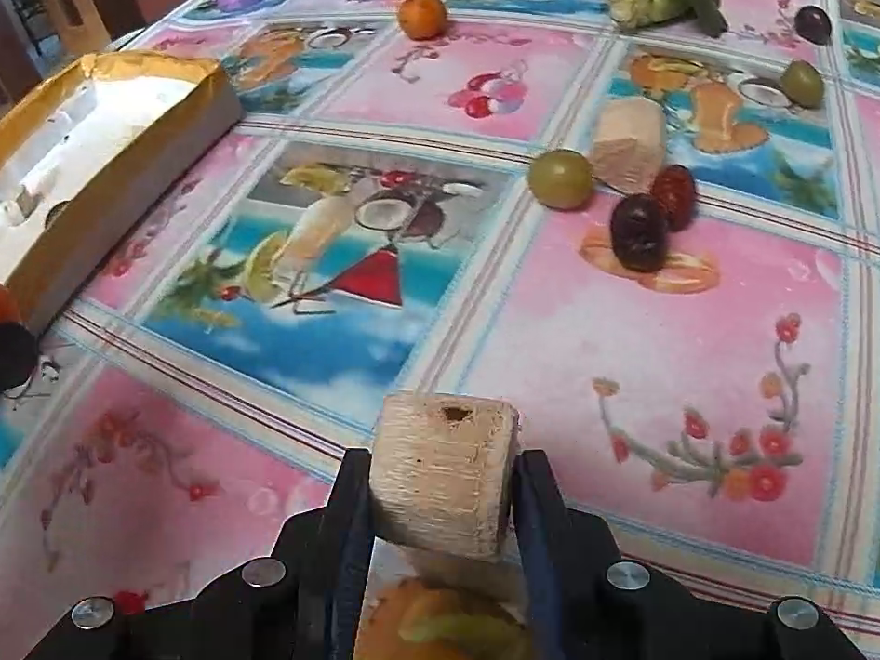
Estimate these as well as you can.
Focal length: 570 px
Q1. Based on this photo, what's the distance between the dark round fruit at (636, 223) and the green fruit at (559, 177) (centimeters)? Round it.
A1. 4 centimetres

